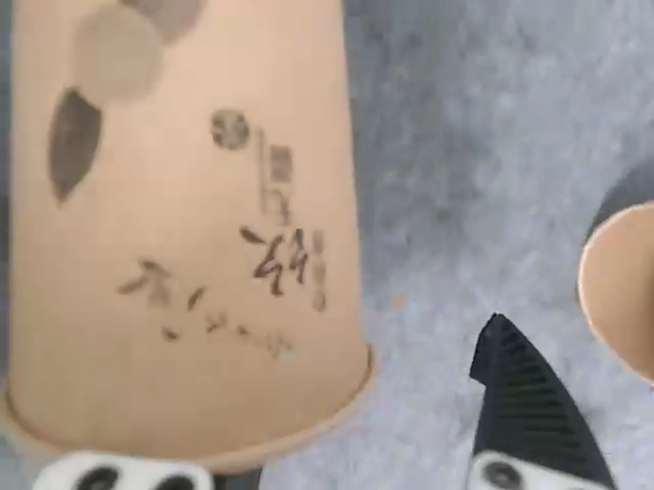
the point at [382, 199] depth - 151 millimeters
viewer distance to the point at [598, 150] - 183 millimeters
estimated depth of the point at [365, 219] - 150 millimeters
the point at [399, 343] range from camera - 176 millimeters
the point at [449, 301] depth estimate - 179 millimeters
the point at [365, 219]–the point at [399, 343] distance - 55 millimeters
